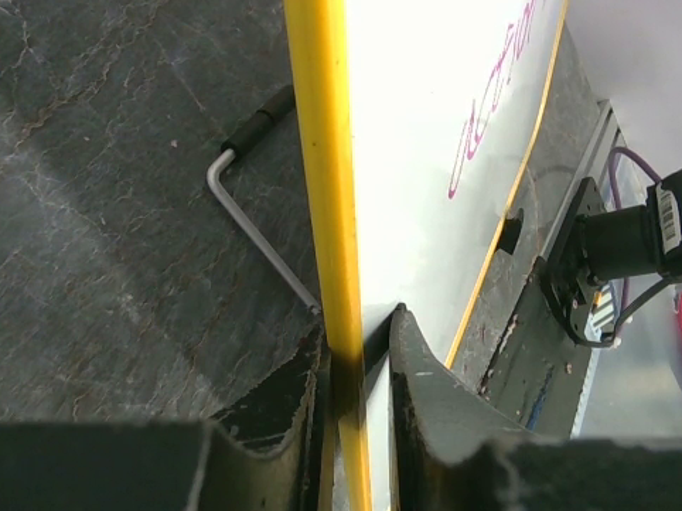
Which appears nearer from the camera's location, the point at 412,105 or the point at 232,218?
the point at 412,105

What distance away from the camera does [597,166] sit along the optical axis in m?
0.62

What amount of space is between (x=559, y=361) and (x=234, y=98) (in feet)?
1.09

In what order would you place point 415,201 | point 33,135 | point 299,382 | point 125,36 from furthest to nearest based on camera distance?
1. point 125,36
2. point 33,135
3. point 415,201
4. point 299,382

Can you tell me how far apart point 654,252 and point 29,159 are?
44.3 centimetres

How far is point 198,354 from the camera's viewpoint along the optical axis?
21.0cm

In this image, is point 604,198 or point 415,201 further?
point 604,198

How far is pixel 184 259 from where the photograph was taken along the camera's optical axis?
213 mm

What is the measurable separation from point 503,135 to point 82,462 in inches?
9.17

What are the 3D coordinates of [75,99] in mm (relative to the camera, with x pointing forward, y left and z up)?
(193, 91, 53)

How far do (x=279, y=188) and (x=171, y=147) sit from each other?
0.05m

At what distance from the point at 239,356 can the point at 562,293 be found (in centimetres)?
31.7

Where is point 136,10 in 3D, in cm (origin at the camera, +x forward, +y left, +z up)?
(21.7, 7.9, 9.5)

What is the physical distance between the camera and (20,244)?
173mm

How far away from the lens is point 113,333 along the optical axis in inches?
7.41

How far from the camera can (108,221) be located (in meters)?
0.19

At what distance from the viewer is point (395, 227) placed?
121 mm

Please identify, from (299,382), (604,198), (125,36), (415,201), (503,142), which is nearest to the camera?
(299,382)

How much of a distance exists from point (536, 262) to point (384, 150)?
0.38 m

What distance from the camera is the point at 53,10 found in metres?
0.19

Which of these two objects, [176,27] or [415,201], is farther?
[176,27]

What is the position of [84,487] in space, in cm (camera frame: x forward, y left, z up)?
(3.2, 1.5, -1.3)

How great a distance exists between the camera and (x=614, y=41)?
665mm
